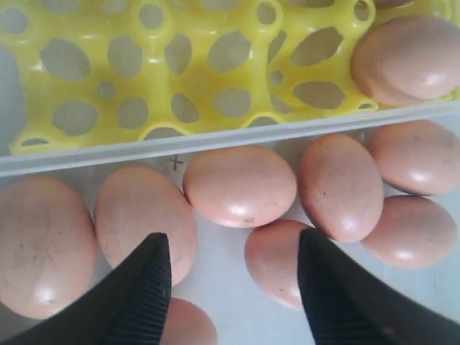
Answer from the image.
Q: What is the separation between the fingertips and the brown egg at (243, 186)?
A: approx 5.0 centimeters
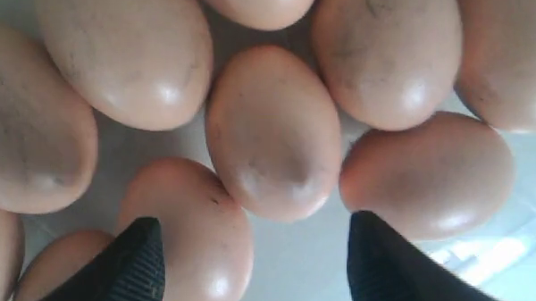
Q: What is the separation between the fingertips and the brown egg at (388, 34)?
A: approx 6.8 centimeters
